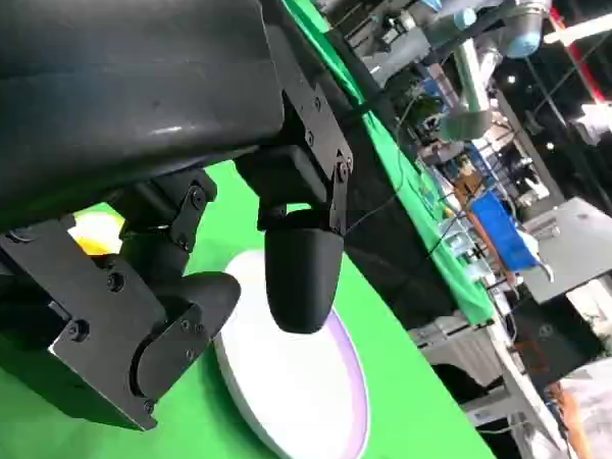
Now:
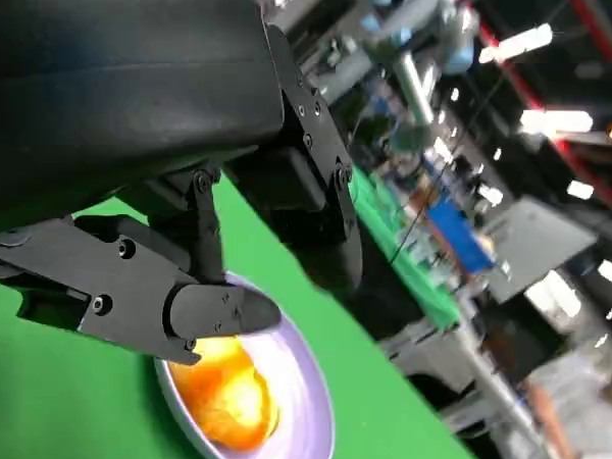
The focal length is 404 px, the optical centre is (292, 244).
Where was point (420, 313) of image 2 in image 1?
[454, 306]
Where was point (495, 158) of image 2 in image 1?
[548, 148]
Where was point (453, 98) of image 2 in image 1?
[509, 82]
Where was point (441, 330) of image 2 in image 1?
[473, 326]
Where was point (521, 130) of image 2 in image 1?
[581, 119]
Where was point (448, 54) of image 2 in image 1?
[513, 38]
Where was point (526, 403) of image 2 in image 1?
[554, 407]
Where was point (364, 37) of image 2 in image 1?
[424, 14]
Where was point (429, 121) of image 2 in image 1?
[483, 108]
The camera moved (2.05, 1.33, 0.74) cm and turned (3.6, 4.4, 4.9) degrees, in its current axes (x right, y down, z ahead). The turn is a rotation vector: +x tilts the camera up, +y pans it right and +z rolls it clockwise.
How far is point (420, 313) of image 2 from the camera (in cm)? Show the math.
Same point in image 1: (454, 306)
Lens distortion: small
With the camera's turn undone = (454, 306) rotated by (-3.6, -4.4, -4.9) degrees = (426, 318)
Parallax in x = 426 - 420 = 6 px, too small to triangulate
Depth by eye ~ 109.0 cm
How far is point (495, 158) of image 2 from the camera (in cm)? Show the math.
Same point in image 1: (548, 148)
Lens distortion: small
With the camera's turn undone = (548, 148) rotated by (-3.6, -4.4, -4.9) degrees = (496, 159)
Parallax in x = 496 - 495 = 1 px, too small to triangulate
Depth by eye ~ 531.6 cm
